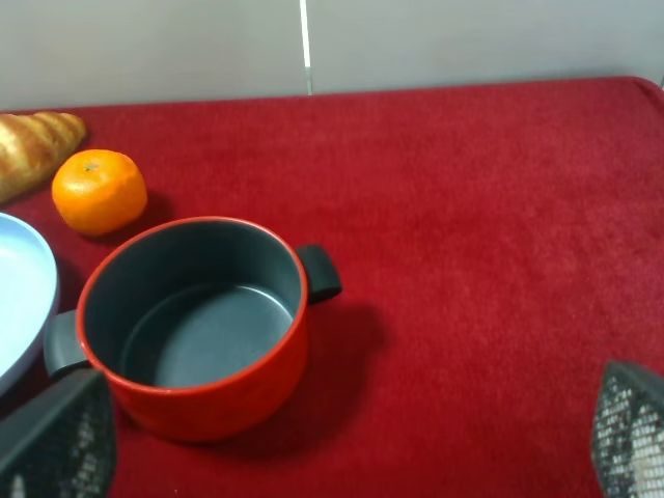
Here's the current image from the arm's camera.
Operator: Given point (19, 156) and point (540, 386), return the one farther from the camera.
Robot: point (19, 156)
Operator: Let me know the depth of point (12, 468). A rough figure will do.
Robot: 91 mm
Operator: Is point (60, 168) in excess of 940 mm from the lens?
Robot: no
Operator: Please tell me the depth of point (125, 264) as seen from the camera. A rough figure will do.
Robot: 390 mm
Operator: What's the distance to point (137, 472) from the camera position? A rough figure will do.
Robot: 362 mm
